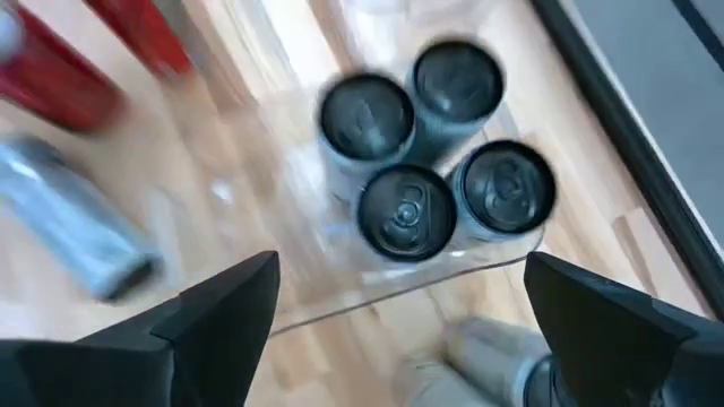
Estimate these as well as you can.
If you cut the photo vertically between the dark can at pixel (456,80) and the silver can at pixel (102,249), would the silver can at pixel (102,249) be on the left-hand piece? Yes.
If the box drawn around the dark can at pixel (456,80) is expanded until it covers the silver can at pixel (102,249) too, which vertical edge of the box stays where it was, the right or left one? Right.
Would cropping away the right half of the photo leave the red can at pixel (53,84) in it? Yes.
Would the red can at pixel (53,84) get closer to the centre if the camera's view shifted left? Yes.
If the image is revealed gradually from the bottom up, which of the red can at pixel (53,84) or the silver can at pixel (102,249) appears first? The silver can.
